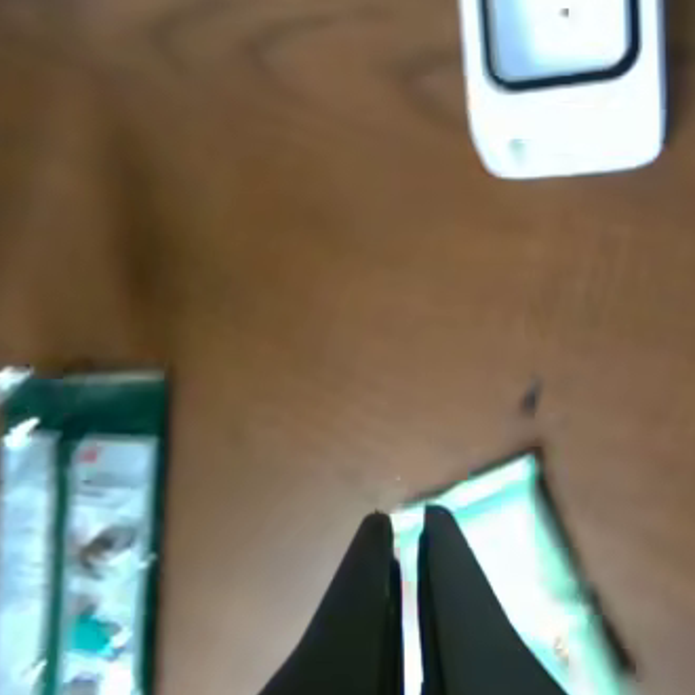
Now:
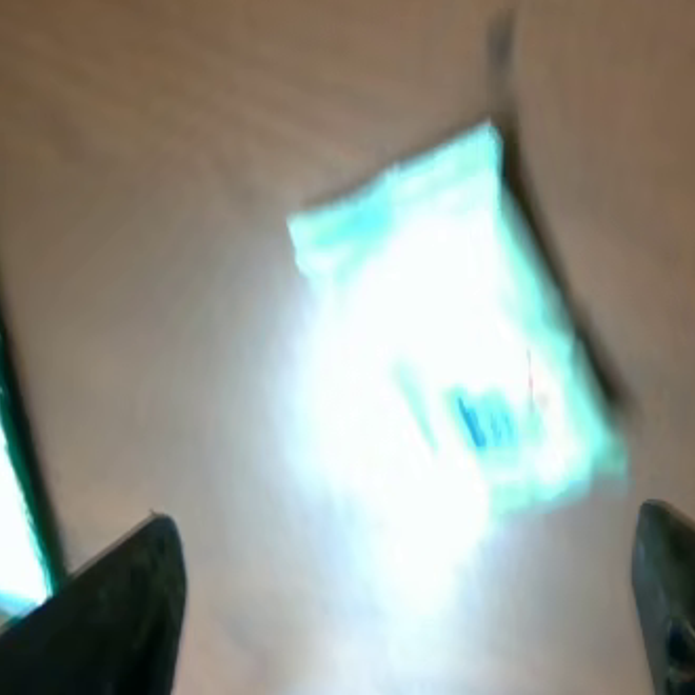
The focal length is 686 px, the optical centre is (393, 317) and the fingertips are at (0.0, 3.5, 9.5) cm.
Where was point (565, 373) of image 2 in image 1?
[583, 636]
